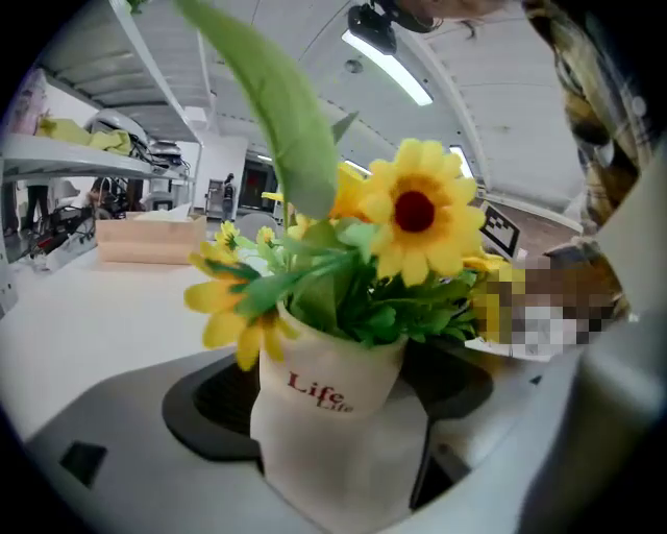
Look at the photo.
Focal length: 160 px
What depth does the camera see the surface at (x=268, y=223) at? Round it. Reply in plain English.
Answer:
The surface at (x=268, y=223) is at a depth of 104 centimeters.
